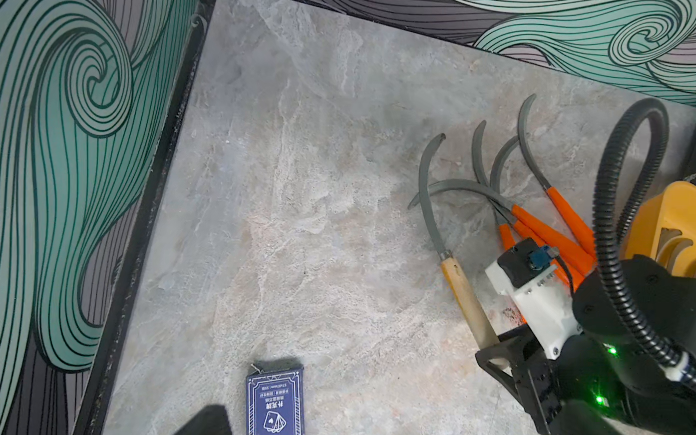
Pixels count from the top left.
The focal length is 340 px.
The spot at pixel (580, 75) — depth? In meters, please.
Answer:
0.606 meters.
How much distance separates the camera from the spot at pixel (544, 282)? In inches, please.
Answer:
10.6 inches.
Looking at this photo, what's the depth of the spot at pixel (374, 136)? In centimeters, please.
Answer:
50.4 centimeters.
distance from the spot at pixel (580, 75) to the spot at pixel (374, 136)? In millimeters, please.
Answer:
451 millimeters.
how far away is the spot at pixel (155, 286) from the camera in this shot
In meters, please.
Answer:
0.424 meters.
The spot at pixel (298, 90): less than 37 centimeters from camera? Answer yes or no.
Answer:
No.
